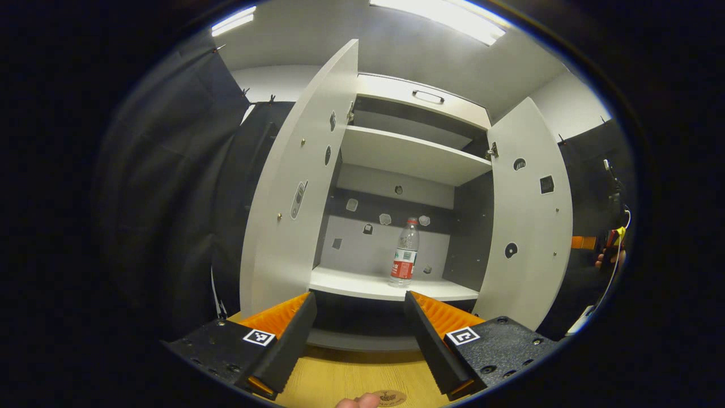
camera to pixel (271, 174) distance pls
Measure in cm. Around 14.8 cm
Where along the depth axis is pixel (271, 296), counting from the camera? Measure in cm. Around 16.3 cm
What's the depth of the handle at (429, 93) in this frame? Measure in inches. Around 18.6 in
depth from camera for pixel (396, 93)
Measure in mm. Around 465 mm
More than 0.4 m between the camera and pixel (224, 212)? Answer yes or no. Yes
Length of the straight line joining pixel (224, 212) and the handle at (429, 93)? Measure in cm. Around 102.4 cm
